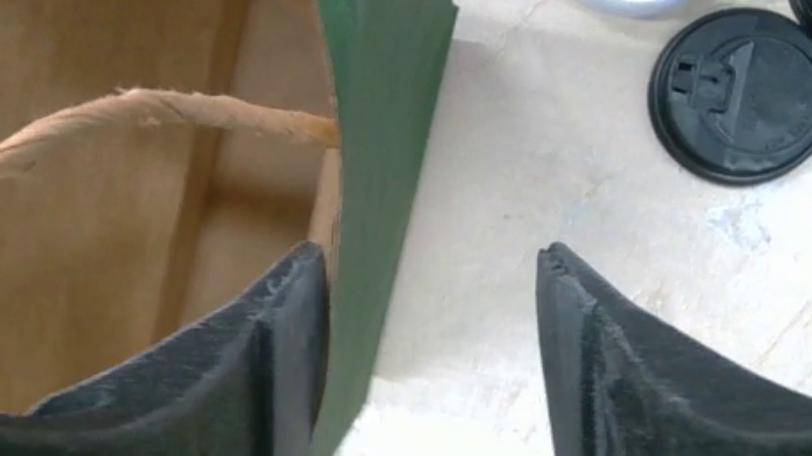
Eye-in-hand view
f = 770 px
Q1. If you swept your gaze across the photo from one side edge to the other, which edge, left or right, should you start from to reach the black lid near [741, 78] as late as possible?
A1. left

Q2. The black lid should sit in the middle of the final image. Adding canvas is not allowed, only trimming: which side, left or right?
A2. left

